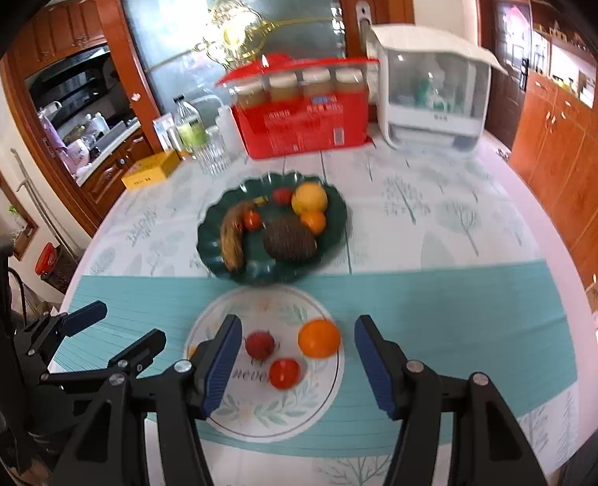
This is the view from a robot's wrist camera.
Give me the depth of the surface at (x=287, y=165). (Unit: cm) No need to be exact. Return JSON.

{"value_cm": 51}

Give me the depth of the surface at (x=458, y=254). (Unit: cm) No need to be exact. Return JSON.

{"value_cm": 30}

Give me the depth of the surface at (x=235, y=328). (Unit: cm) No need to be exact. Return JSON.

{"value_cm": 10}

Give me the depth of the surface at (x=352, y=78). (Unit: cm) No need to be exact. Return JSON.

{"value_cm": 39}

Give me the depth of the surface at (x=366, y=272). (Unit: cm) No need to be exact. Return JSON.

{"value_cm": 31}

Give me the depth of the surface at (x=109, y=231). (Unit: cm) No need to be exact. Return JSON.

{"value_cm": 49}

